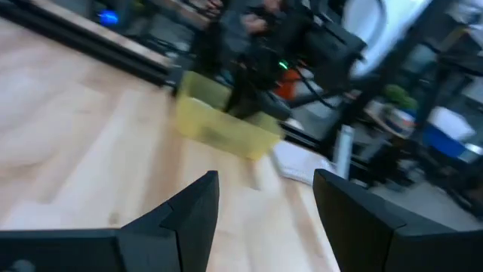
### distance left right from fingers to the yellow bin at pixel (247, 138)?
I'd say 0.6 centimetres left.

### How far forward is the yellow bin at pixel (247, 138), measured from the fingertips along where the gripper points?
29.1 centimetres.

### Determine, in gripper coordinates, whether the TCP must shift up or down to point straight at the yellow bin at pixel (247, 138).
Move down.

